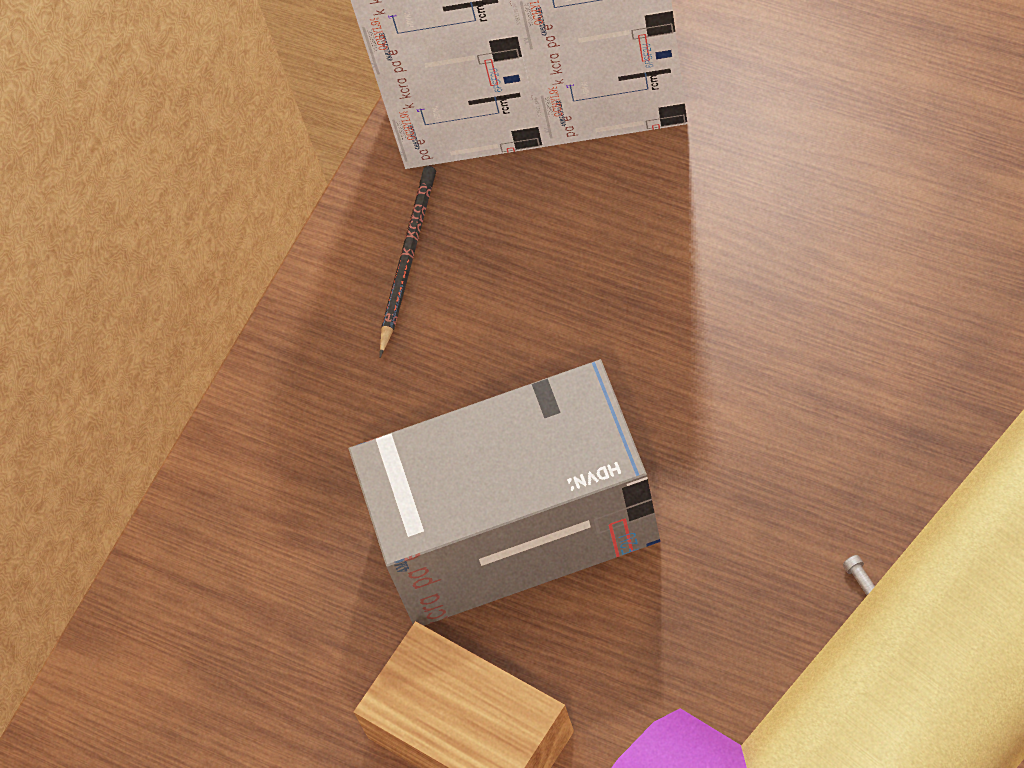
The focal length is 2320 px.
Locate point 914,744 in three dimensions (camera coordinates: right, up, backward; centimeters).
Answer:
(10.3, -9.2, -59.2)

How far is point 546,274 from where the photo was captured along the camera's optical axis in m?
1.226

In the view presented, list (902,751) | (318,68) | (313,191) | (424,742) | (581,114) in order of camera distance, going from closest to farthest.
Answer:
(902,751) → (424,742) → (581,114) → (313,191) → (318,68)

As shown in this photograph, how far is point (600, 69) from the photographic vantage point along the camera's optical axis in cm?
120.9

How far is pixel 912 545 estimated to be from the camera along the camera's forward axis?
627mm

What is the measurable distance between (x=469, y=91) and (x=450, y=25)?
5.7 cm

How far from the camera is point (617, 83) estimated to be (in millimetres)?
1221

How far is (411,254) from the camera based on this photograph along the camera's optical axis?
123.8 centimetres

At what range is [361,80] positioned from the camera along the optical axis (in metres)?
2.407

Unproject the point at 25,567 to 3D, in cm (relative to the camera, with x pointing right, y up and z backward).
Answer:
(-35.8, -13.5, -170.5)

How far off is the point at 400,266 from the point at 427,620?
20.5 centimetres

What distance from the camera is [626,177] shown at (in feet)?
4.097

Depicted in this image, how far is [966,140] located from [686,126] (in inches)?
5.90

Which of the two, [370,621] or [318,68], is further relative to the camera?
[318,68]

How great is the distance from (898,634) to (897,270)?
61.3cm

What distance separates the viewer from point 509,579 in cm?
112.4

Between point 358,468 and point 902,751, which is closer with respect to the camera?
point 902,751
